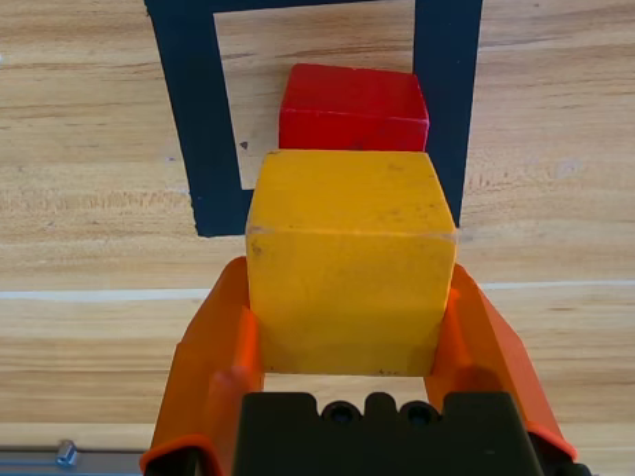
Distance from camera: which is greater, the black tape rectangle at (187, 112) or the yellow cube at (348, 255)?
the black tape rectangle
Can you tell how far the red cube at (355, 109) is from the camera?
14.4 cm
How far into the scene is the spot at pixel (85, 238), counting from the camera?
21.9 cm
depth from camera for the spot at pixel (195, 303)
23.6 cm
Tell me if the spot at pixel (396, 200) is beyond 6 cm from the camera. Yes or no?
yes
